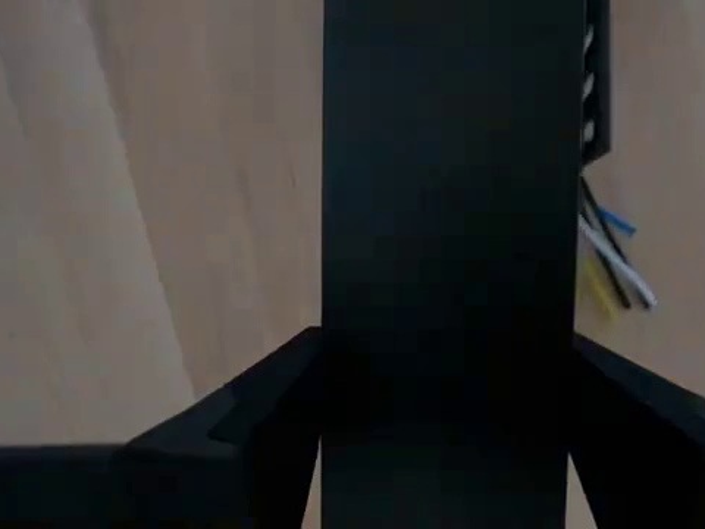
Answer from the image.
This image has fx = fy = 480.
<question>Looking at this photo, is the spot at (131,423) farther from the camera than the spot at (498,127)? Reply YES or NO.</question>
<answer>YES.</answer>
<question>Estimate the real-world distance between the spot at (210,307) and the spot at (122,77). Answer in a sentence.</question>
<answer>The vector from the spot at (210,307) to the spot at (122,77) has a length of 0.106 meters.</answer>
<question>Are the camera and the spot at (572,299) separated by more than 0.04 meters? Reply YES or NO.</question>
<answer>YES.</answer>
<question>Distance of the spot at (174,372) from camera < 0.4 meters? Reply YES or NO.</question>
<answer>YES.</answer>
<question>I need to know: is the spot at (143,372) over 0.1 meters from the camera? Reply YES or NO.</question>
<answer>YES.</answer>
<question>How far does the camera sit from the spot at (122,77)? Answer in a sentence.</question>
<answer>The depth of the spot at (122,77) is 0.213 meters.</answer>
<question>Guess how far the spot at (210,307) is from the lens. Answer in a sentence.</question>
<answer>The depth at the spot at (210,307) is 0.204 meters.</answer>
